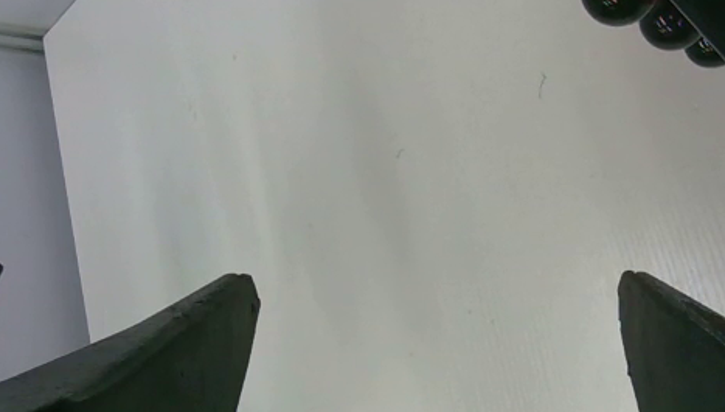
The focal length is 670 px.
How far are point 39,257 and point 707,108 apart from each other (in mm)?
889

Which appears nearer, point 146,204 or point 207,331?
point 207,331

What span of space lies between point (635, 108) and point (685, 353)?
0.320 meters

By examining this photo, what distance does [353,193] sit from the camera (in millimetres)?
571

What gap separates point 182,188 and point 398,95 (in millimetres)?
329

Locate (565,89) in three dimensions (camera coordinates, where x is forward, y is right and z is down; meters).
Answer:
(0.425, 0.133, -0.076)

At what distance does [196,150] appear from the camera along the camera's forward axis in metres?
0.741

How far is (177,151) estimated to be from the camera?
30.23 inches

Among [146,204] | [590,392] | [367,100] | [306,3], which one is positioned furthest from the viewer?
[146,204]

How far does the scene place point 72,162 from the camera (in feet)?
3.148

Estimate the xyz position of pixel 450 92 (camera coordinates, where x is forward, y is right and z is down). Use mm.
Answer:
(494, 67, -84)

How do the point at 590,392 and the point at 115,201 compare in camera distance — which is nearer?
the point at 590,392

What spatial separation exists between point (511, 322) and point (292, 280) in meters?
0.239

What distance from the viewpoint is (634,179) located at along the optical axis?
1.291ft

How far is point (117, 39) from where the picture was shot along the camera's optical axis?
0.861 metres

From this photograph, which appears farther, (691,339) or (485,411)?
(485,411)

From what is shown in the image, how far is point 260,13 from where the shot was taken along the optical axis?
656mm

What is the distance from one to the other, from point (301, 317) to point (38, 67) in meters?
0.671

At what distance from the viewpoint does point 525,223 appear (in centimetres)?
45.0

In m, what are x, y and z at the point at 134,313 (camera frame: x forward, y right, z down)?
(0.846, -0.272, 0.130)

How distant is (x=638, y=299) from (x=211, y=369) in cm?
8.3

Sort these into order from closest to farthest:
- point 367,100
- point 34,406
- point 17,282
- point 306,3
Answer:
point 34,406, point 367,100, point 306,3, point 17,282

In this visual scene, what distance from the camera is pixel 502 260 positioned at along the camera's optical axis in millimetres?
465
